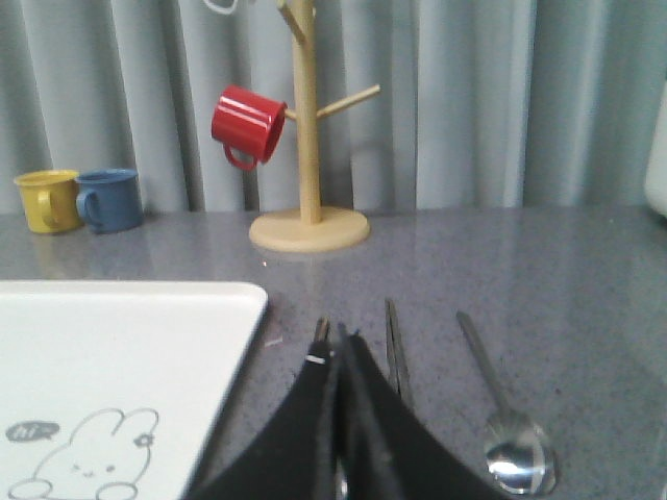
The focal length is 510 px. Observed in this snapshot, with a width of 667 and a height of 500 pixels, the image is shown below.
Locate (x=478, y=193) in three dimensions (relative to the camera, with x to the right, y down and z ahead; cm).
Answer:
(20.7, -6.2, 71.7)

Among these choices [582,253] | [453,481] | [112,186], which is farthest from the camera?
[112,186]

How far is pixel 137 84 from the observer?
2.253 ft

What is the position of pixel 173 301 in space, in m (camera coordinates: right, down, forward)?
(-0.140, 0.057, 0.459)

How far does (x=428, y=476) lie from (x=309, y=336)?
1.110ft

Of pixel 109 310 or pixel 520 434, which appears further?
pixel 109 310

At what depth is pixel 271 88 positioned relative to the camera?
0.691 metres

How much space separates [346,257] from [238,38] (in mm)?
351

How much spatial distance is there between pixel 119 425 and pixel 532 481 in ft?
0.757

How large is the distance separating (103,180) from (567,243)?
56.0 cm

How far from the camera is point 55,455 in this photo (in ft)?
0.935

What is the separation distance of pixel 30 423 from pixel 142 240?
0.342 metres

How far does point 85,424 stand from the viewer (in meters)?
0.308

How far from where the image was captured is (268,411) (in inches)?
12.48

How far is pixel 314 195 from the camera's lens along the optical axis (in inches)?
24.59

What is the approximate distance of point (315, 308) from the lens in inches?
17.47

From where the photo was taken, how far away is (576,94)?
2.164ft

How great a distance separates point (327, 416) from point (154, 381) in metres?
0.298

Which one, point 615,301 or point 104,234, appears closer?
point 615,301

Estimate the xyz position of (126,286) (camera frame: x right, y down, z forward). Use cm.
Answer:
(-18.7, 4.5, 47.3)

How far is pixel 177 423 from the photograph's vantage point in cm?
30.7

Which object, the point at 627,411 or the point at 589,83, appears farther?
the point at 589,83

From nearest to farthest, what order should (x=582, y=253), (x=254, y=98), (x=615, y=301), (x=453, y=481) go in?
(x=453, y=481)
(x=615, y=301)
(x=582, y=253)
(x=254, y=98)
